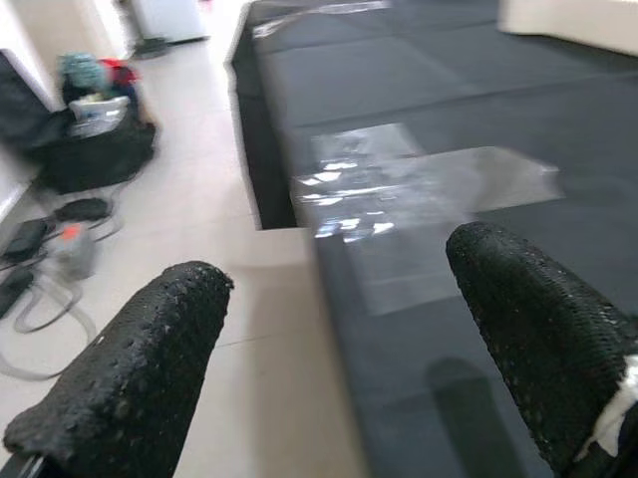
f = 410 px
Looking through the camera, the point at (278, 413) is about 34.9in away.
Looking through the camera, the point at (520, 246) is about 3.3in away.
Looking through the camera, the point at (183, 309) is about 3.1in away.
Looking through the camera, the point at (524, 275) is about 3.0in away.
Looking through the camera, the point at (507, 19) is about 16.6in away.
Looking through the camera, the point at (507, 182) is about 8.0in away.
